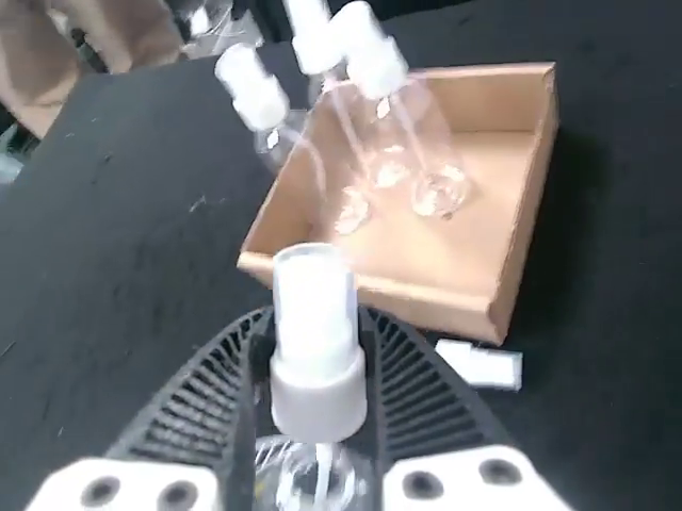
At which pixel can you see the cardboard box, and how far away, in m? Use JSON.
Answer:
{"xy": [426, 293], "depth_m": 0.242}

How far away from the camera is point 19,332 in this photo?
43.1 cm

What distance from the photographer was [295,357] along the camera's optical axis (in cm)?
11.2

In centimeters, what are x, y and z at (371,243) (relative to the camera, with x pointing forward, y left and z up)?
(32.5, -2.5, 0.5)

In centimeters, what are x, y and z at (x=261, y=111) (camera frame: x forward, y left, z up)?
(26.5, 4.0, 7.7)

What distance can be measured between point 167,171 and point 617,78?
1.207 ft

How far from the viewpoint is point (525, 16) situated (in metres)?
0.363

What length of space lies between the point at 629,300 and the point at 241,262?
0.725 feet

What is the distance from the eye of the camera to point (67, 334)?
15.89 inches

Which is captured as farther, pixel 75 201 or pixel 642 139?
pixel 75 201

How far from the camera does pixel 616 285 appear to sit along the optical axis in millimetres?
249

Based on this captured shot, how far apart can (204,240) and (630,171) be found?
0.299 m

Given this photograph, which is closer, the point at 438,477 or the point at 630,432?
the point at 438,477

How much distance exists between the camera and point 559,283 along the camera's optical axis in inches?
10.28

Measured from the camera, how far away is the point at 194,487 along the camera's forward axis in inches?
3.02

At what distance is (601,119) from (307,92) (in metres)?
0.244

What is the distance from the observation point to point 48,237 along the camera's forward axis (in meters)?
0.482

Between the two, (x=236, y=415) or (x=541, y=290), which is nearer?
(x=236, y=415)
